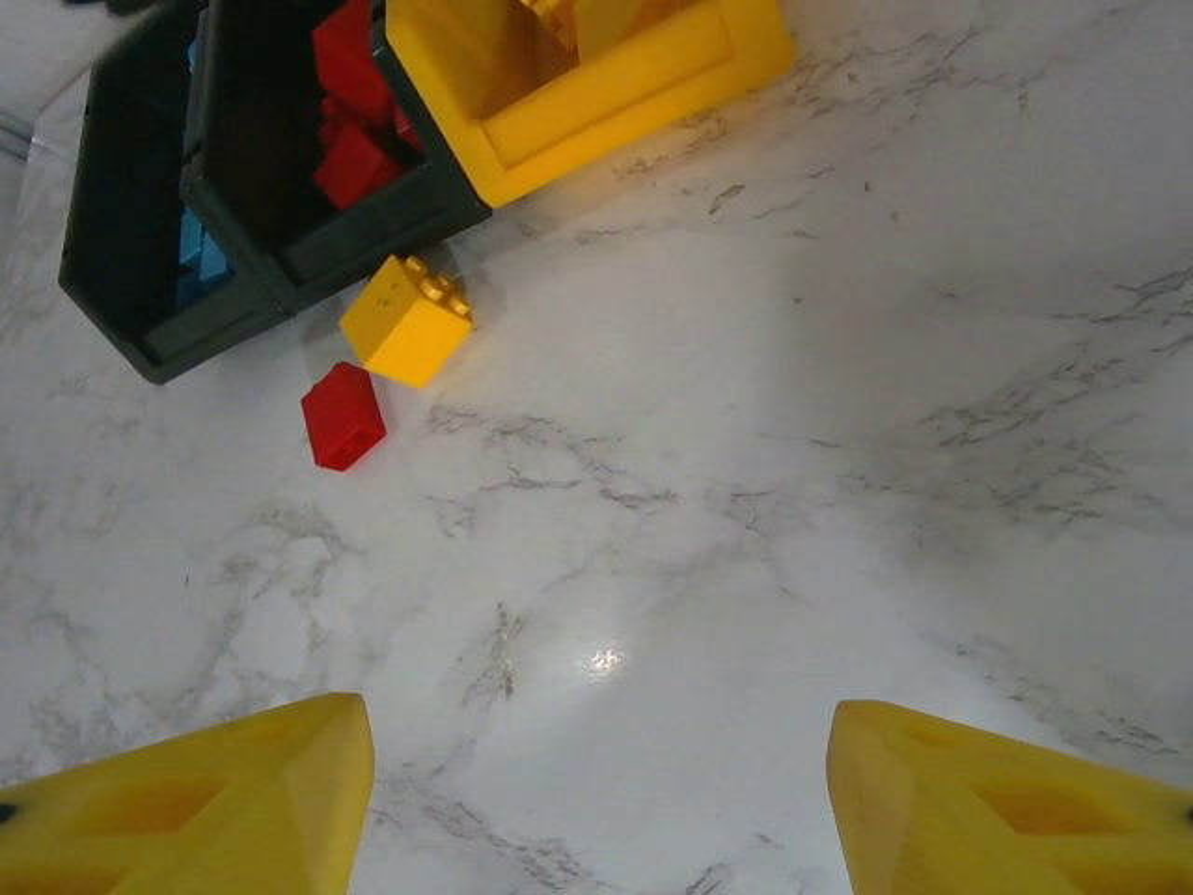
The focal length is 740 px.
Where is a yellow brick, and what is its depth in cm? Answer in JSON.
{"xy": [407, 317], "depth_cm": 28.8}
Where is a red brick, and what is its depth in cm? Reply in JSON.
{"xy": [345, 414], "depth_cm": 32.0}
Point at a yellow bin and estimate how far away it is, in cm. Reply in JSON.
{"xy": [616, 94], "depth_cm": 24.3}
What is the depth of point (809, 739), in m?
0.202
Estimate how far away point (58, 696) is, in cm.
43.8
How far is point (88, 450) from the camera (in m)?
0.489
